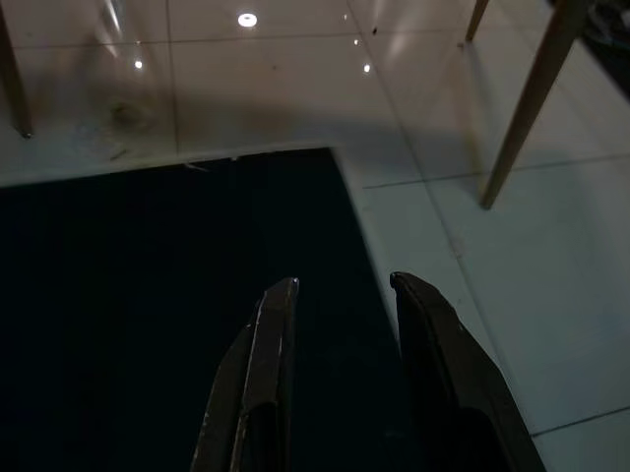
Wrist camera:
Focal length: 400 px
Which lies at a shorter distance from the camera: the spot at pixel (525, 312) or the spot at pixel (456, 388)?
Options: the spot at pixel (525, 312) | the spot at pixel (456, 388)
the spot at pixel (456, 388)
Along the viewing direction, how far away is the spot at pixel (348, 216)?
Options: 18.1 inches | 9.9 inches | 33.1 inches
33.1 inches
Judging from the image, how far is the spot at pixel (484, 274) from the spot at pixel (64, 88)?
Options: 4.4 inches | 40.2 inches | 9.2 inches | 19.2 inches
40.2 inches
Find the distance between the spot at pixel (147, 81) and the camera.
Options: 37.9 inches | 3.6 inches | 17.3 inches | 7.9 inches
37.9 inches
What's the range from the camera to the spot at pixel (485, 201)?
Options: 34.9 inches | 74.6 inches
34.9 inches
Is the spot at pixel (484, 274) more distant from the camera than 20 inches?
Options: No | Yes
Yes
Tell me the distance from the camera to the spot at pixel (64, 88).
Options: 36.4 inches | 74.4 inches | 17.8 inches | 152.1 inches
36.4 inches
